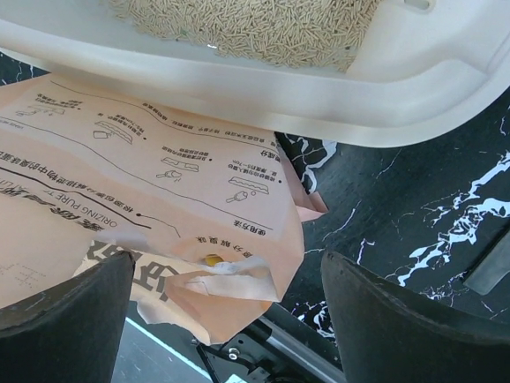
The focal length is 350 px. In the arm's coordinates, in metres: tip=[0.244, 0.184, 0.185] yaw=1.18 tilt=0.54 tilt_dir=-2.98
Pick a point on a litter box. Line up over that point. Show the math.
Litter box: at (432, 63)
Where the gripper would land: (258, 212)
Gap right in the image ≈ 0.079 m
Gap up in the image ≈ 0.077 m
Image right, in the arm's axes = (cos(yaw), sin(yaw)) = (cos(1.18), sin(1.18)) = (0.381, 0.925)
Image up, in the arm's axes = (-sin(yaw), cos(yaw)) = (-0.925, 0.381)
Move = gap right · image right + gap up · image up = 0.079 · (0.381, 0.925) + 0.077 · (-0.925, 0.381) = (-0.041, 0.102) m
New position = tip + move = (0.244, 0.184) + (-0.041, 0.102) = (0.203, 0.286) m
Length of the move = √((-0.041)² + 0.102²) = 0.110 m
Lined up already (within 0.02 m)? 0.110 ≥ 0.02, so no
